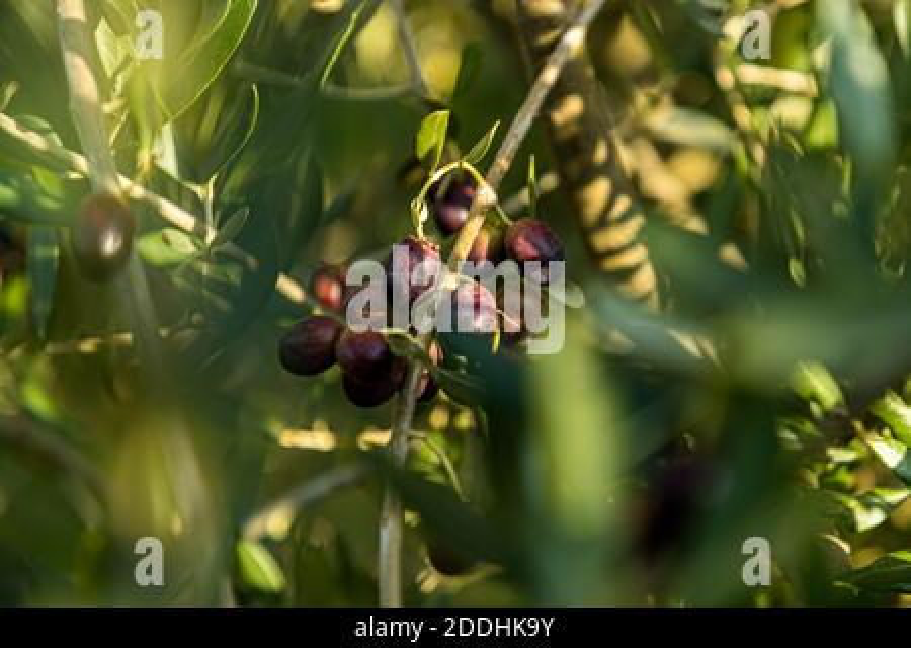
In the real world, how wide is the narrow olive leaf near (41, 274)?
roughly 0.008m

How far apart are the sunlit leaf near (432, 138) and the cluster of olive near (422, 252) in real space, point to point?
roughly 0.042m

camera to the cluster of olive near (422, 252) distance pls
roughly 0.687m

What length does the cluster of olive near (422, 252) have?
roughly 0.082m

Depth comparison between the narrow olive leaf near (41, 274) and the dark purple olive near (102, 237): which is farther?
the narrow olive leaf

